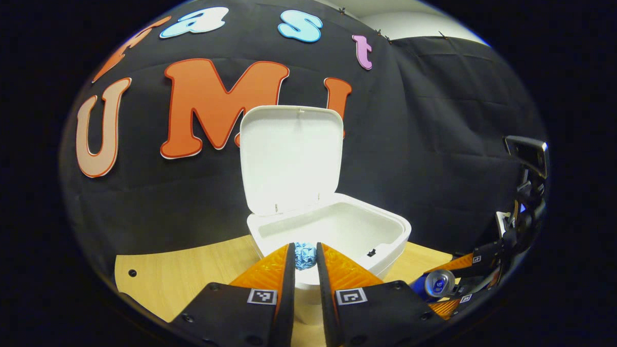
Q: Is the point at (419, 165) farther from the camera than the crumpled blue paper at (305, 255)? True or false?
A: true
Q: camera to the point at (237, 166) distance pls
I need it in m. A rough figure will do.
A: Relative to the camera, the point at (237, 166) sits at a depth of 0.46 m.
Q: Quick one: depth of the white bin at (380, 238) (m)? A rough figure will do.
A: In this image, the depth of the white bin at (380, 238) is roughly 0.25 m.
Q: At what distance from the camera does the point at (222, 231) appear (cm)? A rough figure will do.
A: The point at (222, 231) sits 49 cm from the camera.
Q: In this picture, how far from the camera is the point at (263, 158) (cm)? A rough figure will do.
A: Looking through the camera, the point at (263, 158) is about 26 cm away.
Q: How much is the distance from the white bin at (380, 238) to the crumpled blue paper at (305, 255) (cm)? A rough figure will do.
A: Straight-line distance, the white bin at (380, 238) to the crumpled blue paper at (305, 255): 19 cm.
